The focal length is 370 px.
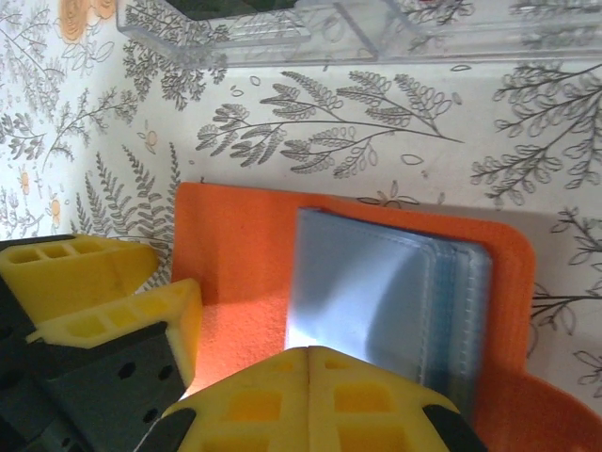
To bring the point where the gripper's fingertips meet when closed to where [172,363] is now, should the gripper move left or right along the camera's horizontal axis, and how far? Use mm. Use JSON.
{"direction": "left", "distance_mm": 49}

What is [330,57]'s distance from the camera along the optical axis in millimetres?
122

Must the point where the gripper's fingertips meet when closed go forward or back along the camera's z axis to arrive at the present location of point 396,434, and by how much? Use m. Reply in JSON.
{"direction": "back", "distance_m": 0.035}

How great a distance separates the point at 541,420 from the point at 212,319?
11.9 cm

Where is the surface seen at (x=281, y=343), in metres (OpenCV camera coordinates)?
(-0.008, 0.043, 0.136)

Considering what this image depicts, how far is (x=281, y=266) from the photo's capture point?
0.133 meters

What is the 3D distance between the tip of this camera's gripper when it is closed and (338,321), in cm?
1.9

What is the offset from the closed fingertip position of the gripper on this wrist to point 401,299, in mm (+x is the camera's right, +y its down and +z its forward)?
(24, -16, 2)

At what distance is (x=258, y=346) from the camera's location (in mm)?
143

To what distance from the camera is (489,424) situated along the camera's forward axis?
0.093m

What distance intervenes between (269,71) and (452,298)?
10.2 centimetres

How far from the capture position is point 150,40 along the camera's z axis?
0.180 meters

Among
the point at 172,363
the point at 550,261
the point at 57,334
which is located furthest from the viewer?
the point at 172,363

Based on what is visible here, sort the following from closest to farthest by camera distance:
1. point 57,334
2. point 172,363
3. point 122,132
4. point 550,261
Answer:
1. point 550,261
2. point 57,334
3. point 172,363
4. point 122,132

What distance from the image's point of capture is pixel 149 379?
12.5 centimetres

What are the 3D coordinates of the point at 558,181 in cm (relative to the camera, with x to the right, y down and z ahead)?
(6.2, -1.1, 8.8)

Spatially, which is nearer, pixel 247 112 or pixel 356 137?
pixel 356 137

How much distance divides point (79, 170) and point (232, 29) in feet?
0.490

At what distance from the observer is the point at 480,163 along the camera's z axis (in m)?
0.098

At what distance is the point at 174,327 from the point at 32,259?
7.5 centimetres

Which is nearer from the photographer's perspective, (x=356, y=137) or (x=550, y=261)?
(x=550, y=261)

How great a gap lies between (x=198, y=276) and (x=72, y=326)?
5.3 cm

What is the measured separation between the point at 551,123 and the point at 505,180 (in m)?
0.016

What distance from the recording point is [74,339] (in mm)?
111

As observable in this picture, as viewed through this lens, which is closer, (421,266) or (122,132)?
(421,266)

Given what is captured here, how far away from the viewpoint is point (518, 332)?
0.088 meters

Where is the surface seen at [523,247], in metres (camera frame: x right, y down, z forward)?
(0.052, 0.005, 0.087)
